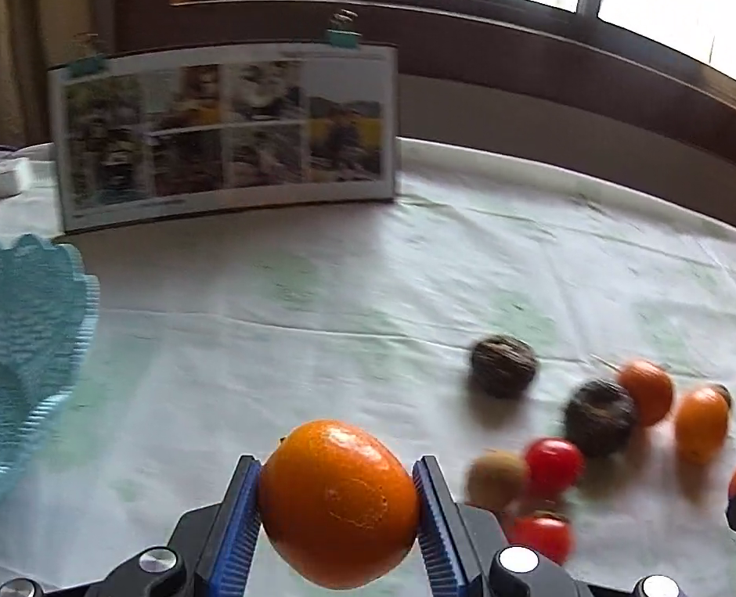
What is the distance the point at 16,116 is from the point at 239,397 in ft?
2.349

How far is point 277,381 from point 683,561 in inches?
8.42

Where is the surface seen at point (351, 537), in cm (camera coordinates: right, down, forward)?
(-0.3, 5.1, 9.4)

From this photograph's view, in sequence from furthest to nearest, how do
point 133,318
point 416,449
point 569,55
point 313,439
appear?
point 569,55
point 133,318
point 416,449
point 313,439

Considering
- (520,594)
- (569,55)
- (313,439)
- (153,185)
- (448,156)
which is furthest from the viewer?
(569,55)

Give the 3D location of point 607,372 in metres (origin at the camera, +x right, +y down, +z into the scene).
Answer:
(0.142, 0.040, 0.257)

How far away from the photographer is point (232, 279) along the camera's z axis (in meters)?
0.302

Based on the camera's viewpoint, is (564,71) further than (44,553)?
Yes

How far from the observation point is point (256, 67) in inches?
13.99

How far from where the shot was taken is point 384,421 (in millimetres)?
214

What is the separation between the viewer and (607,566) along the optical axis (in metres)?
0.157

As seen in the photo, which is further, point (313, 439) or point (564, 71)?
point (564, 71)

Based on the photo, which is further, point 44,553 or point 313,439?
point 44,553

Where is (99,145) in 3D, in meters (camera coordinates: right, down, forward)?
(-0.211, -0.128, 0.330)

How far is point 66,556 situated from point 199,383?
0.351 feet

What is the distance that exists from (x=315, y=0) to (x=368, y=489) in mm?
774

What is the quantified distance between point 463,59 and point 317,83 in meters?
0.441

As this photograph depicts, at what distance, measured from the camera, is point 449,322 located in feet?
0.921

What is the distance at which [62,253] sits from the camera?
22.0cm

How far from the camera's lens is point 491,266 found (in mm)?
340

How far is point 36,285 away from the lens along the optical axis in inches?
8.99

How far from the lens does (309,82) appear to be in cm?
37.4
